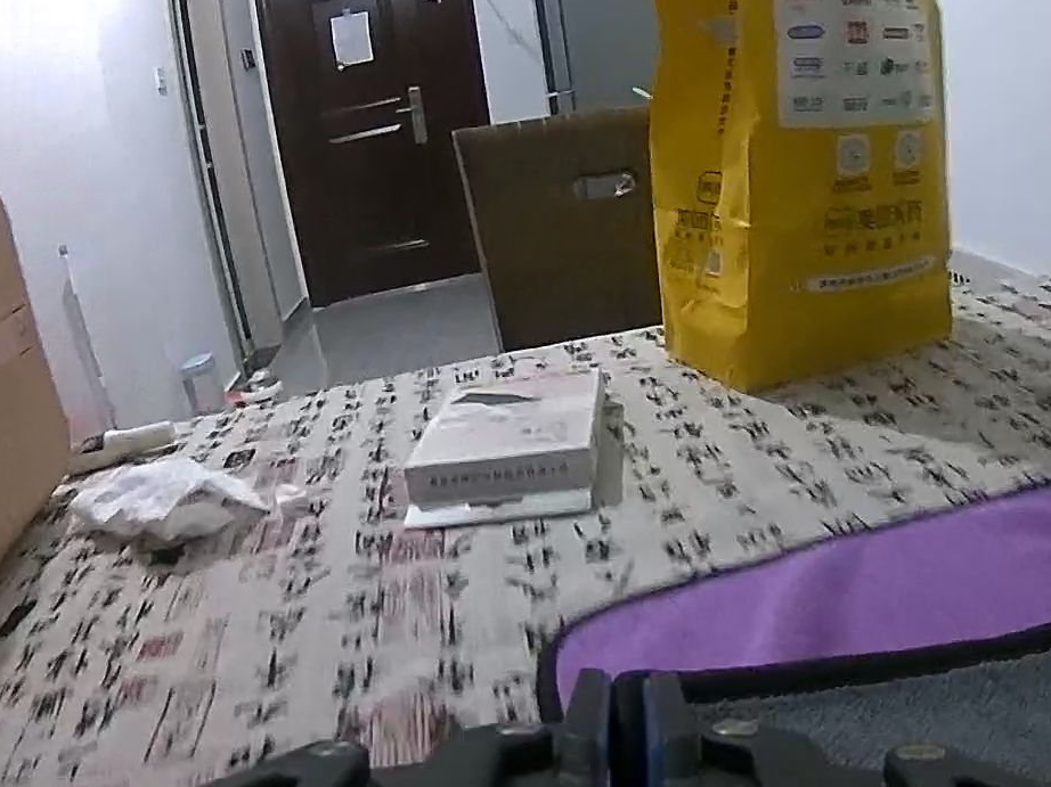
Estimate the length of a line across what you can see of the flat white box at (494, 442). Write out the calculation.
Real span ≈ 10.2 cm
Endpoints: (410, 457), (602, 424)
Span in the image = sqrt((602 - 410)^2 + (457 - 424)^2) = 195 px
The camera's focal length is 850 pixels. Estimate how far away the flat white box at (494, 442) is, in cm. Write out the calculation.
Depth = focal length * real span / span in the image = 850 * 10.2 / 195 = 44.5 cm
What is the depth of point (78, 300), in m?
2.327
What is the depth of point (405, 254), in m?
4.530
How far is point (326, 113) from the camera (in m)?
4.166
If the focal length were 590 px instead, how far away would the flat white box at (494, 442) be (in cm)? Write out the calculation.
Depth = focal length * real span / span in the image = 590 * 10.2 / 195 = 30.9 cm
